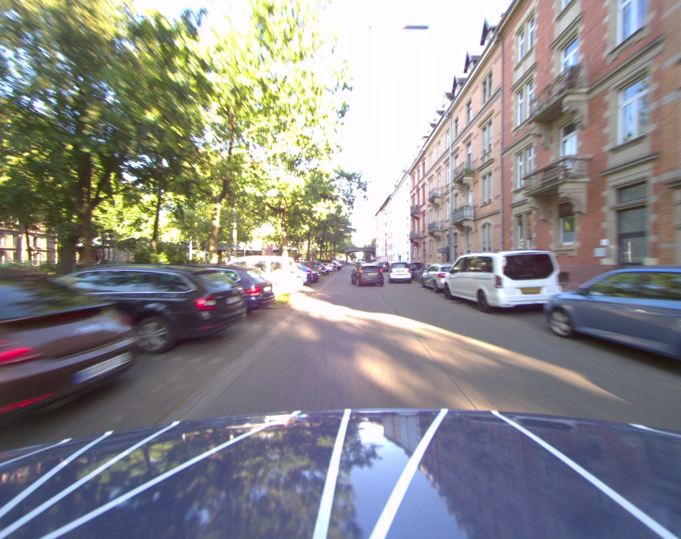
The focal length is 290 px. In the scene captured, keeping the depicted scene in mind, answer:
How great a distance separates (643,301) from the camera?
408cm

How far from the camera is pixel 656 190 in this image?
8.81 m

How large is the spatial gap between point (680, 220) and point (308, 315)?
37.7ft

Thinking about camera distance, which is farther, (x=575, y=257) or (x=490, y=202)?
(x=490, y=202)

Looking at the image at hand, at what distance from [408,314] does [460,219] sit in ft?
56.4

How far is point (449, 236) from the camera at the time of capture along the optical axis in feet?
94.7

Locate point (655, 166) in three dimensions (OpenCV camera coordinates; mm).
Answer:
(10096, -3300, 8828)

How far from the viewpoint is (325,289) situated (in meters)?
17.6

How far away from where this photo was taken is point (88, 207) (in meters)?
12.3

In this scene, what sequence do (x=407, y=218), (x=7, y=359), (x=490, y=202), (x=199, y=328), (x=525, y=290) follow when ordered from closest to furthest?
(x=7, y=359), (x=199, y=328), (x=525, y=290), (x=490, y=202), (x=407, y=218)

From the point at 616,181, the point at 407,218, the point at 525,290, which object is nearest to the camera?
the point at 525,290

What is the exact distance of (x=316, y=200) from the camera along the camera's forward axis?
24.3m

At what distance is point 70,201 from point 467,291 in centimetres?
1689

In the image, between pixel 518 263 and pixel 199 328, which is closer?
pixel 199 328

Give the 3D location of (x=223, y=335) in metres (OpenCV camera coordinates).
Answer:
(-2.07, 1.16, 5.13)

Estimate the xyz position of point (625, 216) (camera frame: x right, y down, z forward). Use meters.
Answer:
(10.71, -1.99, 10.39)

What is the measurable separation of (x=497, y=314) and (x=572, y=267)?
6339mm

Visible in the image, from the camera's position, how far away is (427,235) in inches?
1435

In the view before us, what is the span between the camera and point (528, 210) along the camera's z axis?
611 inches

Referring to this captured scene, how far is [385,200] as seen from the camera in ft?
237

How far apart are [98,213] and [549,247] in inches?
880

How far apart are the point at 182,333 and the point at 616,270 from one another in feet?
46.6

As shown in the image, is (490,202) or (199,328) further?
(490,202)
